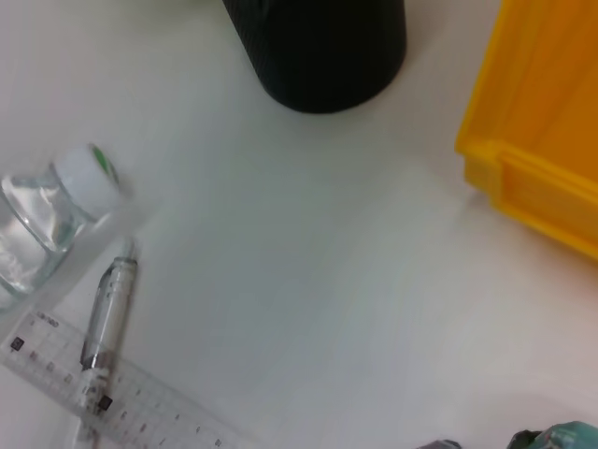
In this image, the depth of point column 185, row 403 is roughly 23.2 centimetres.
Seen from the camera, point column 107, row 164 lies at a depth of 26.9 centimetres.
Looking through the camera, point column 270, row 433 is about 22.2 centimetres away.
